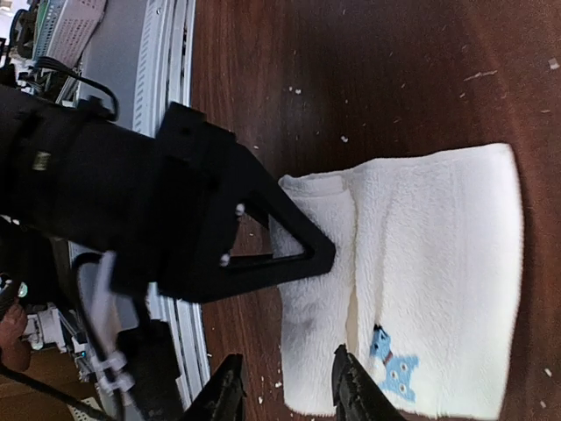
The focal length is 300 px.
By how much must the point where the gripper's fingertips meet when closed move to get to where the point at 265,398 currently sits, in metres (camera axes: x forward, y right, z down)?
(0.131, -0.019, 0.111)

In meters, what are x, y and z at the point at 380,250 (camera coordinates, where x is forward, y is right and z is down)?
(0.158, 0.053, 0.023)

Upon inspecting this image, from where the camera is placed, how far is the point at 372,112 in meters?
0.166

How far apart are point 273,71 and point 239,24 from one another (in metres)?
0.075

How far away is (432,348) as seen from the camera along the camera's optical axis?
0.459ft

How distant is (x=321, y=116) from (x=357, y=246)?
87mm

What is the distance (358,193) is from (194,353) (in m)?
0.241

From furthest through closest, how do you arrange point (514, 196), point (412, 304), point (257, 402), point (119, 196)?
point (257, 402), point (412, 304), point (514, 196), point (119, 196)

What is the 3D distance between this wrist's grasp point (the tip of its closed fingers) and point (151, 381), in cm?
6.9

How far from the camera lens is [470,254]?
0.132 meters

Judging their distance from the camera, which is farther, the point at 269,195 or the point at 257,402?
the point at 257,402

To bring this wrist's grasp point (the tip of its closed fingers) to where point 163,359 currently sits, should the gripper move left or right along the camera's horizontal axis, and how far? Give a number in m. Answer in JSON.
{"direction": "left", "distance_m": 0.057}

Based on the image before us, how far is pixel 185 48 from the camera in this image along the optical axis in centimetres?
28.8

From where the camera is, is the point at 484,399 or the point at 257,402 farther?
the point at 257,402

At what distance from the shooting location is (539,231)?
0.111 m

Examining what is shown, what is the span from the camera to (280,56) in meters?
0.208

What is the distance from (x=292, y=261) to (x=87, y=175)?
0.321ft

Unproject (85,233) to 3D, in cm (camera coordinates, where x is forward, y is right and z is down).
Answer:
(10.0, -7.9, 1.0)

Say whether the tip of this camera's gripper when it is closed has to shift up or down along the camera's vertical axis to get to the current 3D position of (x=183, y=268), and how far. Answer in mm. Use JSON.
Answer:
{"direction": "up", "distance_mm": 32}

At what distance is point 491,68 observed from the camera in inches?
4.80

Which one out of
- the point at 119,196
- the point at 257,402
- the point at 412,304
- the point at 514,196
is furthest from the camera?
the point at 257,402

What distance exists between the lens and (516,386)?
0.111 m

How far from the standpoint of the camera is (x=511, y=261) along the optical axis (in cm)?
11.9

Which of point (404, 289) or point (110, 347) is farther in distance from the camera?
point (404, 289)

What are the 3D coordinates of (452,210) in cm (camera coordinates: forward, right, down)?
(13.8, 8.7, 0.1)

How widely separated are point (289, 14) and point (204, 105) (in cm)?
11.5

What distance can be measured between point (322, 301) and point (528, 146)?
0.143 metres
